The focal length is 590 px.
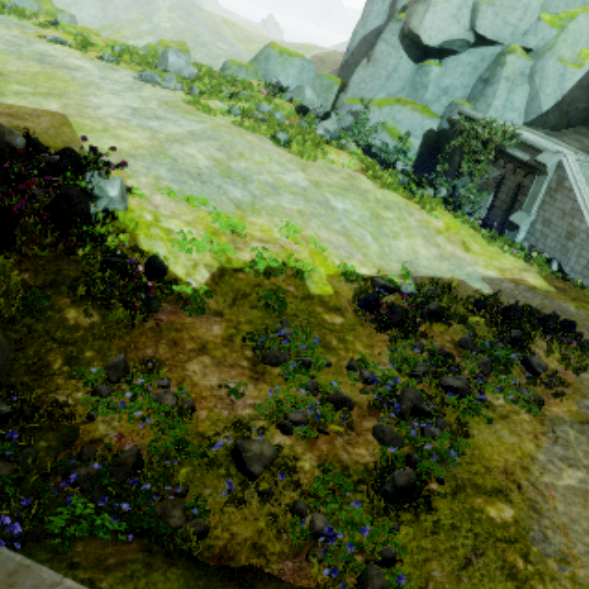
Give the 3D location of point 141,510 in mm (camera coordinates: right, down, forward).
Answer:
(-1745, 2459, 7632)

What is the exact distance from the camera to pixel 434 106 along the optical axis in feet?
88.4

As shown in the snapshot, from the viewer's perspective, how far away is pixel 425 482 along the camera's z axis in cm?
852

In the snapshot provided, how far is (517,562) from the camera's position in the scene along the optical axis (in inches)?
334

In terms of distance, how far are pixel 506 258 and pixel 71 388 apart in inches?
607

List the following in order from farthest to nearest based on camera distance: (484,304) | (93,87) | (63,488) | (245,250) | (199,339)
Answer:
(93,87) → (484,304) → (245,250) → (199,339) → (63,488)

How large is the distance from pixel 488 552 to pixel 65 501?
5.47m

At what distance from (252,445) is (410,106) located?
21.8 metres

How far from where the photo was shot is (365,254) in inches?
650

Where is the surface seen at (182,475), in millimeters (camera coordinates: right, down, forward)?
(-1363, 2204, 8081)

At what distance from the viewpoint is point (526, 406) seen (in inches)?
467

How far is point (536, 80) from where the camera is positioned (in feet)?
81.3

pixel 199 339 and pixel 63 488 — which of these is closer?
pixel 63 488

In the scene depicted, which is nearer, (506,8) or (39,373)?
(39,373)

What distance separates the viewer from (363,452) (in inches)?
376

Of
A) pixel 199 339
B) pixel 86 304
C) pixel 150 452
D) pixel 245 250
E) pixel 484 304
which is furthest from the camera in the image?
pixel 484 304

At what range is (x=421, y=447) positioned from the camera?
989cm

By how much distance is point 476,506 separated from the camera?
9210 millimetres

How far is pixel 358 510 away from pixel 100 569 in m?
3.34

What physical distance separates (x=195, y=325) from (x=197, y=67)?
790 inches

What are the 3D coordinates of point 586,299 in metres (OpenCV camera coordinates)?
(9.55, 0.10, 18.75)

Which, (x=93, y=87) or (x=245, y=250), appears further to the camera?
(x=93, y=87)

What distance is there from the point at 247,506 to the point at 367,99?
22.8m
